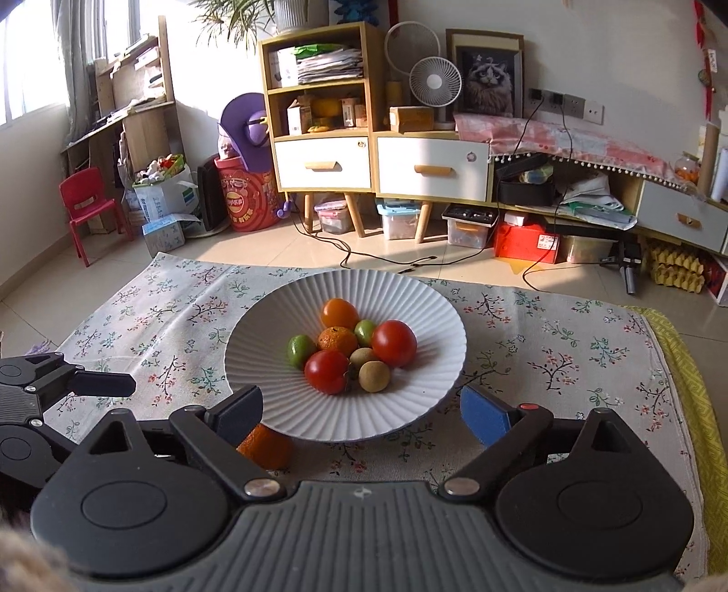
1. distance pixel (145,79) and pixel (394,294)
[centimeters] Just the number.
212
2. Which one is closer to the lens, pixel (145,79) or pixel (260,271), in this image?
pixel (260,271)
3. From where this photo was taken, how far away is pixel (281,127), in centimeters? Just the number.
109
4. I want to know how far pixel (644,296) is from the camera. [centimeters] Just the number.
85
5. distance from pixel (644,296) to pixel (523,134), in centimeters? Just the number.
68
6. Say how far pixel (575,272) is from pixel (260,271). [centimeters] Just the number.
102
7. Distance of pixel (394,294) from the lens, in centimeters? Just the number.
34
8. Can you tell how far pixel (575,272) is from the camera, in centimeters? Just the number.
98
